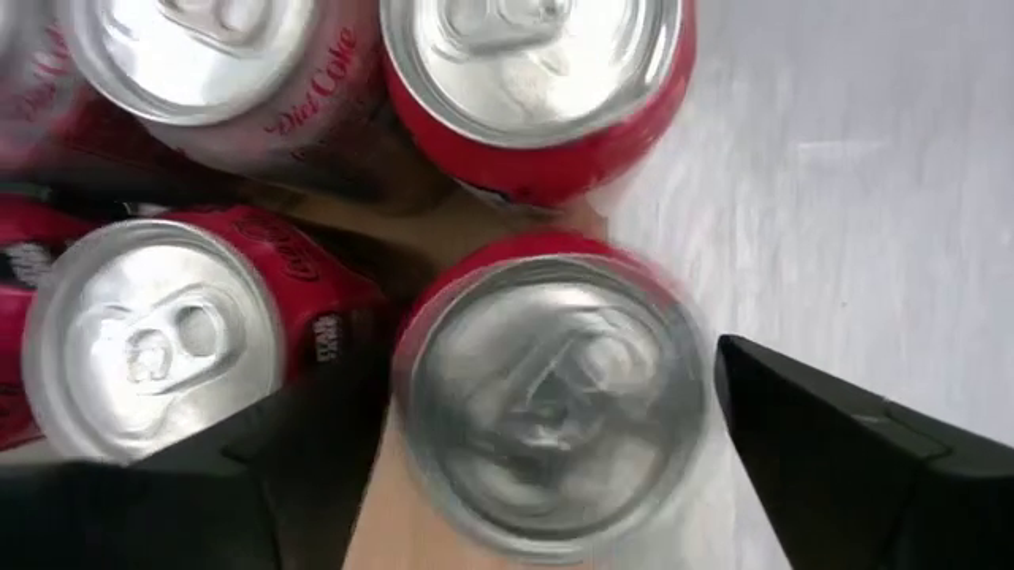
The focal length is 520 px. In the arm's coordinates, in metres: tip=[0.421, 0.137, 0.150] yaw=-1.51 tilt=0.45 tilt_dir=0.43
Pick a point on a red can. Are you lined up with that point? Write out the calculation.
Red can: pixel (545, 414)
Going straight down, the gripper lands at: (554, 373)
Error right in the picture ≈ 0.000 m
Error up in the picture ≈ -0.005 m
Picture right, in the arm's axes = (cos(yaw), sin(yaw)) = (cos(-1.51), sin(-1.51)) = (0.061, -0.998)
Picture up, in the arm's axes = (-sin(yaw), cos(yaw)) = (0.998, 0.061)
Move = error right × picture right + error up × picture up = 0.000 × (0.061, -0.998) + (-0.005) × (0.998, 0.061) = (-0.005, 0.000) m
Goal = tip + move = (0.421, 0.137) + (-0.005, 0.000) = (0.416, 0.137) m
Length of the move = √((-0.005)² + 0.000²) = 0.005 m
Lined up (within 0.02 m)? 0.005 < 0.02, so yes
